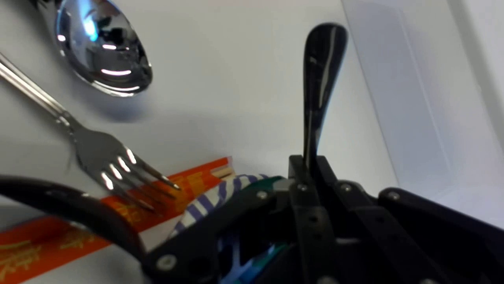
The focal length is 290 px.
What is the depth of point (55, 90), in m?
0.17
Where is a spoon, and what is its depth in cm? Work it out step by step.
Location: (323, 66)
Opposite edges: (303, 156), (330, 23)
Size in pixels = √((330 − 303)² + (156 − 23)²) = 136 px
True size ≈ 6.8 cm
Depth = focal length × true size ÷ size in pixels = 290 × 6.8 ÷ 136 = 14.5 cm
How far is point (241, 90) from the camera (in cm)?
24.8
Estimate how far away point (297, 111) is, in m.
0.28
